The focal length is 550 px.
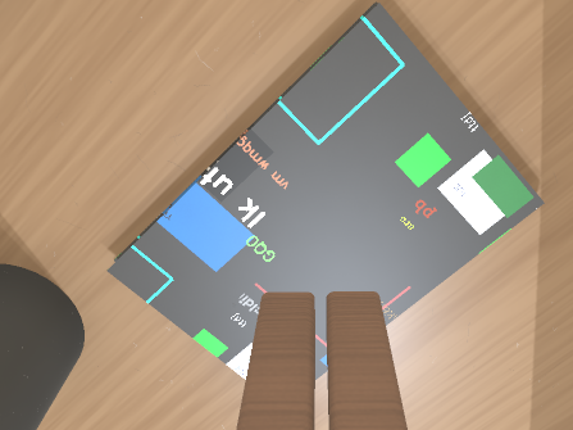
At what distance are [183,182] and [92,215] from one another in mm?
49

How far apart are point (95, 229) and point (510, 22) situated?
0.712ft

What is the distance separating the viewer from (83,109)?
0.847 ft

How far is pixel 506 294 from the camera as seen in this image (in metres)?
0.289

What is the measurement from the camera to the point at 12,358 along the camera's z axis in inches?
9.58

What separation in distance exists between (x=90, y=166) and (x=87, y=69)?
45 mm

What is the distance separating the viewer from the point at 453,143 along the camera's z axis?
246 millimetres

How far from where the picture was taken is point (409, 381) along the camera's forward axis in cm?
31.3

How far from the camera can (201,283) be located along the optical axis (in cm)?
27.8

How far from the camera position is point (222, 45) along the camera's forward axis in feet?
0.805

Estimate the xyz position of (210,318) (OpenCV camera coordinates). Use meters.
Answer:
(-0.039, 0.054, 0.286)

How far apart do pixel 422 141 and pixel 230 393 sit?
18.1cm

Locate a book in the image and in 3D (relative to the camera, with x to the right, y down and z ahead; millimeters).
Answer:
[331,198], at (21, -8, 258)

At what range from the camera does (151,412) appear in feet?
1.070

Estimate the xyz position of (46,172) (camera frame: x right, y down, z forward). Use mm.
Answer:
(-113, -20, 270)
